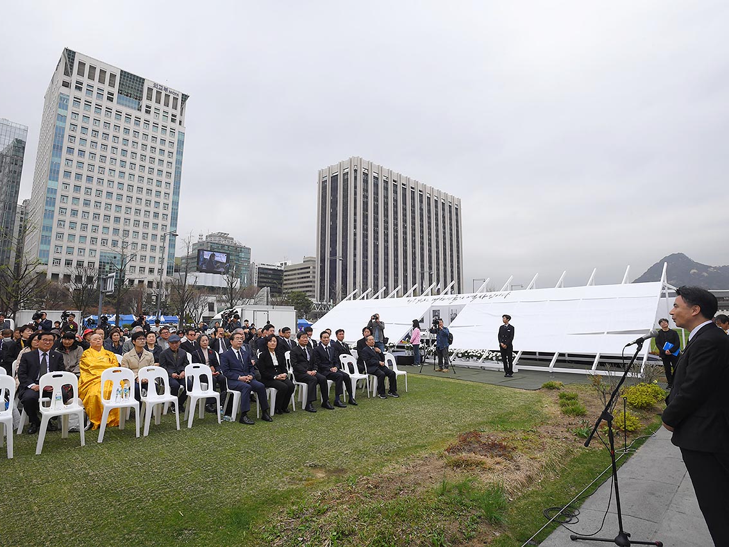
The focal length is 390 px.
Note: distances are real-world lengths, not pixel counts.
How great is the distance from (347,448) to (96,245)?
79965 millimetres

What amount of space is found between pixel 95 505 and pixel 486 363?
11813 mm

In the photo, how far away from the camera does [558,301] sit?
1355 cm

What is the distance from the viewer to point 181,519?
296 cm

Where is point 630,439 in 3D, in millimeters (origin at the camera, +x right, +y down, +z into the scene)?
(3577, 2243, 5405)

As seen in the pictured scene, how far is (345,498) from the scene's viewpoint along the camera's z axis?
3245mm

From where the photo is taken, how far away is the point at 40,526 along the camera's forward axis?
2.81 m

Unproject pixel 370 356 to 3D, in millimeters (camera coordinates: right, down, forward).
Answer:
(113, 1843, 8604)

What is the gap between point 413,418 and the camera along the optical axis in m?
6.47

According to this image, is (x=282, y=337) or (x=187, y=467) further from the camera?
(x=282, y=337)

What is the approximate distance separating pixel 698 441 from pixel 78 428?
22.6 feet

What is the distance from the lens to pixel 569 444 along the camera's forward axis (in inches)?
194

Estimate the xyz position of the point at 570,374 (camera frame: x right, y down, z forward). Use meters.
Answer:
(6.04, 2.97, 11.70)

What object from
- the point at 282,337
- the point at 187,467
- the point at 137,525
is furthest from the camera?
the point at 282,337

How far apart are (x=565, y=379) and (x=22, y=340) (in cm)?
1260

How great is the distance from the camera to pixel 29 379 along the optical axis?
5271 millimetres

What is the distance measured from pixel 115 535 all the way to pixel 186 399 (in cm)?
483

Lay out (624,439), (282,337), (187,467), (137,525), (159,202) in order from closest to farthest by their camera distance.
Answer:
(137,525), (187,467), (624,439), (282,337), (159,202)

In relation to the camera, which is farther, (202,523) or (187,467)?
(187,467)

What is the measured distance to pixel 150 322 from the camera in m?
28.9

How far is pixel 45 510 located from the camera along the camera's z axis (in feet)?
9.94

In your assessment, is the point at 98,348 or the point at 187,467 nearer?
the point at 187,467

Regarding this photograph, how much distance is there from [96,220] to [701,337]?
83719mm
